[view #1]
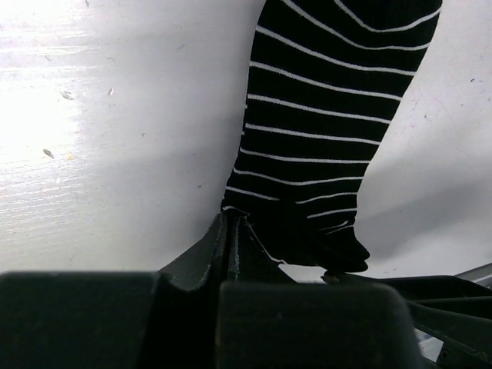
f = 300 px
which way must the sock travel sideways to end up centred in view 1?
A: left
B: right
A
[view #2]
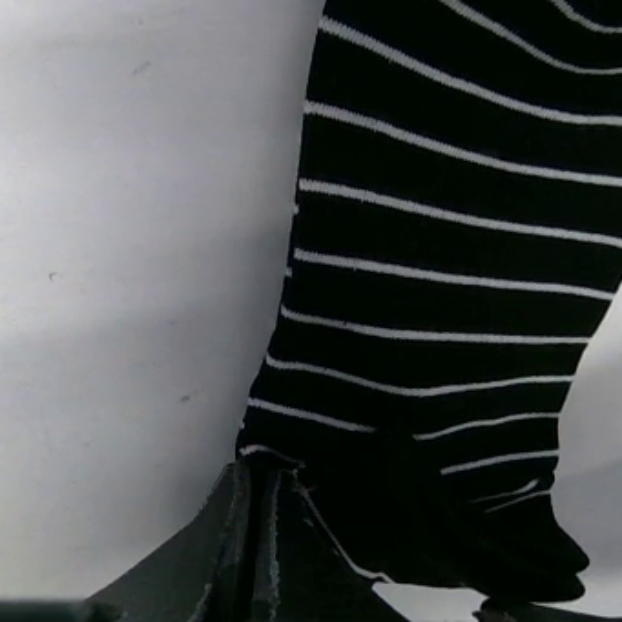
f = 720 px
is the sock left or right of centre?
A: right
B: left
A
